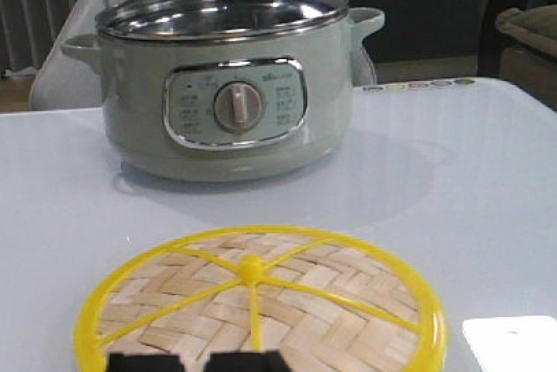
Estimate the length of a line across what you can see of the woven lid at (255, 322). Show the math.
Real size ~ 21.4 cm
Opposite edges: (95, 291), (444, 359)
Size in pixels = sqrt((444 - 95)**2 + (359 - 291)**2) = 356 px
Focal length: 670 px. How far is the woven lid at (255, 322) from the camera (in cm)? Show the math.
Depth = focal length * real size / size in pixels = 670 * 21.4 / 356 = 40.3 cm
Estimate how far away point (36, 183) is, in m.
0.668
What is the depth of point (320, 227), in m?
0.541
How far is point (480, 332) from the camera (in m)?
0.407
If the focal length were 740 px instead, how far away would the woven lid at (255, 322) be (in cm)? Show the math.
Depth = focal length * real size / size in pixels = 740 * 21.4 / 356 = 44.5 cm
